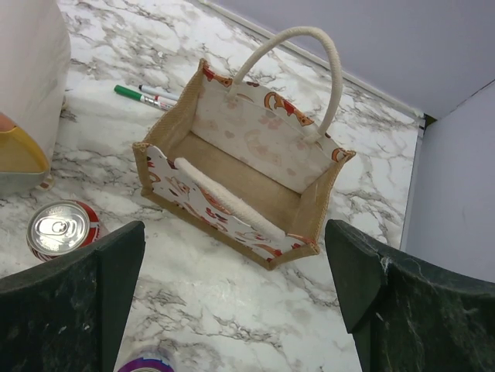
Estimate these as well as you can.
> what depth is the purple can at (x=155, y=356) at
No need to be exact. Reply in plain English.
Its depth is about 30 centimetres.
> Along the gripper's pointing direction, would the Coke can at (x=63, y=226) lie beyond a 4 centimetres advance? (yes/no)
yes
> How far in the gripper's pointing direction does the tan canvas bag at (x=234, y=160) lie beyond the fingertips? No need to be exact. Reply in plain English.
About 26 centimetres along the axis.
> How far does the Coke can at (x=63, y=226) sit to either side of the jaws? No need to be exact. Reply in plain English.
Approximately 17 centimetres left.
> Right or left: which way to slide the gripper toward the tan canvas bag at (x=234, y=160)? Reply in plain English.
That's left.
> Left of the end effector or right of it, where's the purple can at (x=155, y=356)? Reply in plain English.
left
